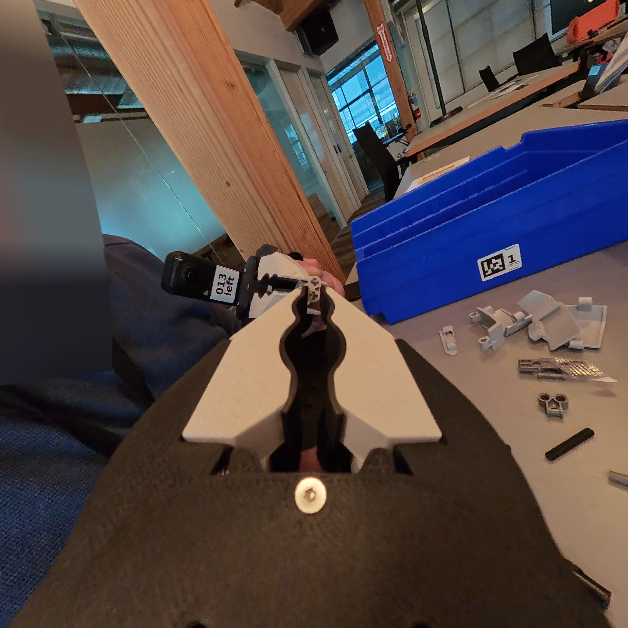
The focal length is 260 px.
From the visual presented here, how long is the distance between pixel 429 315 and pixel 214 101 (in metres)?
0.572

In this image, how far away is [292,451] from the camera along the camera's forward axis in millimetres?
228

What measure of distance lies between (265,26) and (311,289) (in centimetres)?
510.8

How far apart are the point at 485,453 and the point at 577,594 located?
23mm

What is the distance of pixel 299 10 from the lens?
3.772m

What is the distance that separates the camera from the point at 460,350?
25.8 centimetres

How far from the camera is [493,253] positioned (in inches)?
10.98

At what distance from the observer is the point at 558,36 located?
166.52 inches

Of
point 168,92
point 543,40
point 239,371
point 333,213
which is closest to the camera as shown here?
point 239,371

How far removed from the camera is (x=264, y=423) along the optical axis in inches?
2.61

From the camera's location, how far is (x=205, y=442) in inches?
2.46

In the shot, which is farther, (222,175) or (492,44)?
(492,44)

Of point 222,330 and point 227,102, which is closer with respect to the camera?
point 222,330

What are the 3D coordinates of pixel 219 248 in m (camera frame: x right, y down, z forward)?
(-1.103, -0.770, 3.079)

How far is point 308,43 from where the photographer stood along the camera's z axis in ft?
15.072

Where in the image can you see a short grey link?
(314, 289)

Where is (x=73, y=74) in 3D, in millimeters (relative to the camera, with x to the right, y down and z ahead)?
(-1994, -1991, 2187)

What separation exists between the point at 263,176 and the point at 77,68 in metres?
2.958

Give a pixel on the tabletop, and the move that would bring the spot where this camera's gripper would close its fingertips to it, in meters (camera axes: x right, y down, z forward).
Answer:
(555, 494), offset (0.134, 0.115, -0.006)
